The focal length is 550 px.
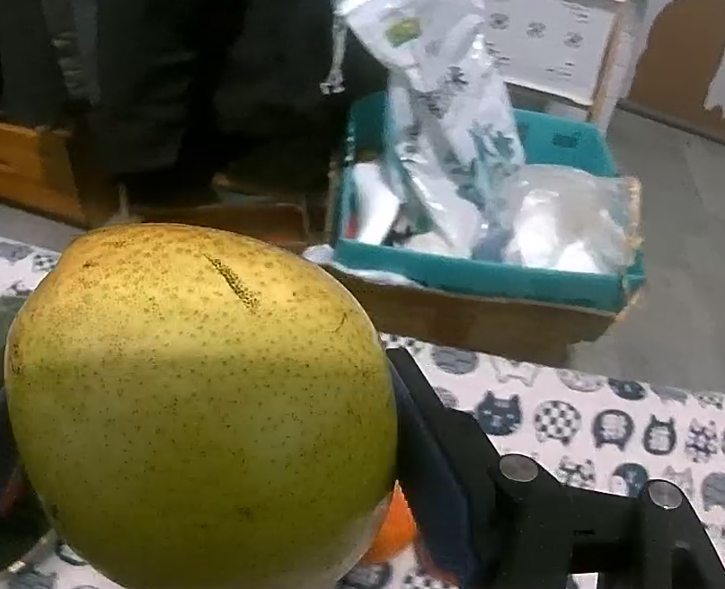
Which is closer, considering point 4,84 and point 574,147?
point 4,84

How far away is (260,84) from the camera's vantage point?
62.4cm

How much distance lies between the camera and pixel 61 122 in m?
0.630

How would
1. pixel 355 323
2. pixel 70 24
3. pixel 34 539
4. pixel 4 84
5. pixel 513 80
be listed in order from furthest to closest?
pixel 513 80 → pixel 4 84 → pixel 70 24 → pixel 34 539 → pixel 355 323

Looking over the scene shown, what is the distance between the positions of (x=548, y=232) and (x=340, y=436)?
54.8 cm

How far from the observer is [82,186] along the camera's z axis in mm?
852

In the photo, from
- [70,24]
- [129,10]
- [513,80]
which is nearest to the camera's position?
[129,10]

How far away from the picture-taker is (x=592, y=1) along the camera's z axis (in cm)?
61.0

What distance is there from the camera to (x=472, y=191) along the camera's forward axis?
0.595 metres

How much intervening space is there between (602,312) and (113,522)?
599mm

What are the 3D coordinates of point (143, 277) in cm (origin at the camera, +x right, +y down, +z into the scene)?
(-3.3, -0.2, 7.9)

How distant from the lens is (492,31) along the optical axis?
671mm

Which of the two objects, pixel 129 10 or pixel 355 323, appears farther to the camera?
pixel 129 10

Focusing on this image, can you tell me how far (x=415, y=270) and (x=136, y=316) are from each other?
48.7cm

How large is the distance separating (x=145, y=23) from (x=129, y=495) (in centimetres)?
53.9

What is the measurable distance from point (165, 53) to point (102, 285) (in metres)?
0.539

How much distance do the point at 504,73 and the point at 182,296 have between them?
0.741 metres

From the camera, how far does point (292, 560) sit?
3.16 inches

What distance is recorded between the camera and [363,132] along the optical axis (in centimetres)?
66.7

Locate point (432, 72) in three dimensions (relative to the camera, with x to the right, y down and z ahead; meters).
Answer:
(0.080, -0.220, 0.534)

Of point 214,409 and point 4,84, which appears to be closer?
point 214,409

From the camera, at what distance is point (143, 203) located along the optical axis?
2.880 feet

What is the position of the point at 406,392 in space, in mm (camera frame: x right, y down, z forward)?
(8, 18, 100)
